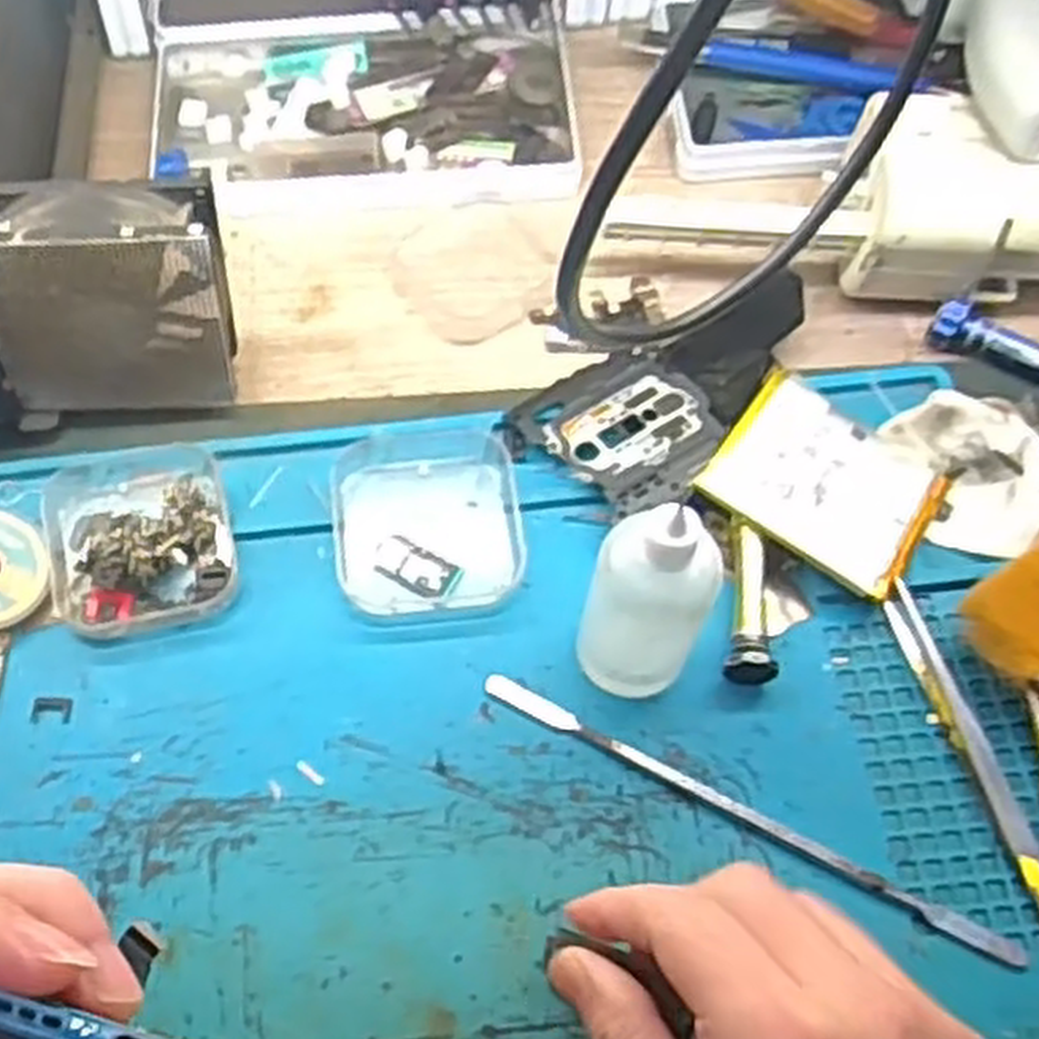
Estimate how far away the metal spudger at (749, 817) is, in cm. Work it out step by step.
Edges: (484, 681), (1025, 964)
Actual size ≈ 18.8 cm
Size in pixels = √((1025 − 484)² + (964 − 681)²) = 611 px
Focal length ≈ 1170 px
Depth = focal length × actual size ÷ size in pixels = 1170 × 18.8 ÷ 611 = 36.0 cm
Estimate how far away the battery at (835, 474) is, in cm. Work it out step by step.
Edges: (729, 430), (912, 554)
Actual size ≈ 7.4 cm
Size in pixels = √((912 − 729)² + (554 − 430)²) = 221 px
Depth = focal length × actual size ÷ size in pixels = 1170 × 7.4 ÷ 221 = 39.2 cm
